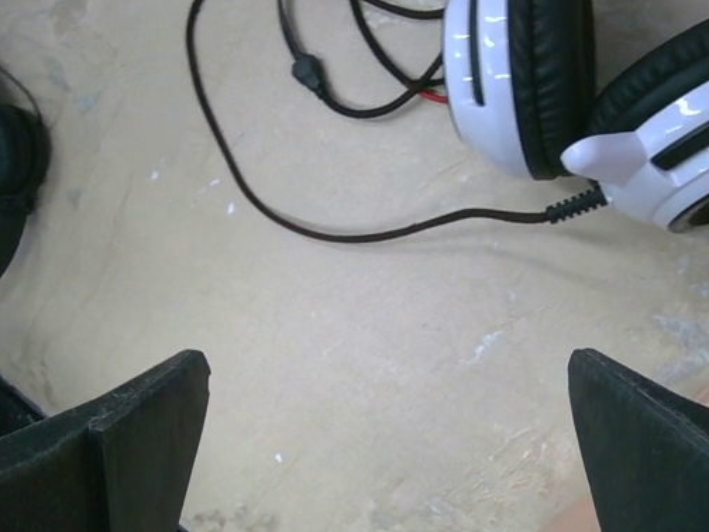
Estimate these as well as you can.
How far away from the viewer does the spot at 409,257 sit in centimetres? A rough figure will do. 35 centimeters
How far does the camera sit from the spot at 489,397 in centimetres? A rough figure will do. 33 centimeters
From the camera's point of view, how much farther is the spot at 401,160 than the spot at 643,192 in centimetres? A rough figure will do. 13 centimeters
